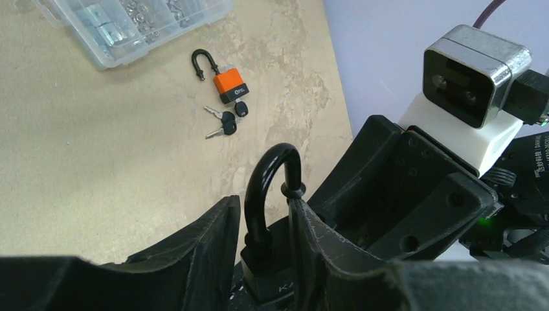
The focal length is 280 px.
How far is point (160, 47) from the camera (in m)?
0.35
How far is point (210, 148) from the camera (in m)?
0.40
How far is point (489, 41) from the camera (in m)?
0.13
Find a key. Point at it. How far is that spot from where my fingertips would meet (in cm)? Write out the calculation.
Where the fingertips would meet: at (263, 203), depth ≈ 14.8 cm
Key: at (227, 129), depth ≈ 41.6 cm
Forward = object depth - fingertip depth = 41.6 - 14.8 = 26.8 cm
Right of the fingertips ≈ -6.9 cm
Down from the fingertips ≈ -6.6 cm
Straight-line distance = √(forward² + right² + down²) = √(26.8² + (-6.9)² + (-6.6)²) = 28.5 cm
